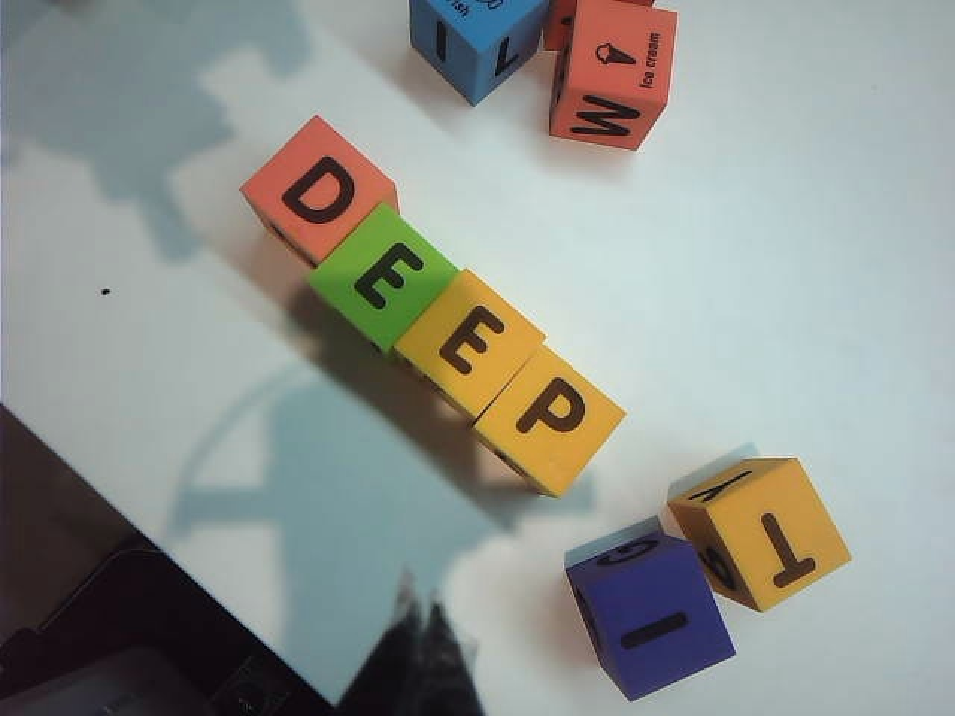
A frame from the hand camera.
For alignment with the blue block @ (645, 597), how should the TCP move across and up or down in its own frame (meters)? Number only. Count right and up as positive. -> [0.075, -0.162]
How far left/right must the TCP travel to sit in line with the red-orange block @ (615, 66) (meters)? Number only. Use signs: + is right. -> 0.066
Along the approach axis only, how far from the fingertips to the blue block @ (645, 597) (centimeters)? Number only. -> 13.6
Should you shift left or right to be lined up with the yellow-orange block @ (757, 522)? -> right
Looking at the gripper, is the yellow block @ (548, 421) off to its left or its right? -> right
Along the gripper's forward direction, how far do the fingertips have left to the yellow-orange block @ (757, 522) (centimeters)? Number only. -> 16.1
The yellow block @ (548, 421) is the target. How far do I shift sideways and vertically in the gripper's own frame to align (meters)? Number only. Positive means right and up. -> [0.033, -0.102]
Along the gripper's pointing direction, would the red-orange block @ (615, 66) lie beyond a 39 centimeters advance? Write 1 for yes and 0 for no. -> 0
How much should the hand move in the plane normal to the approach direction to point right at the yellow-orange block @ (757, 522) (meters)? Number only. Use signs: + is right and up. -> [0.127, -0.141]
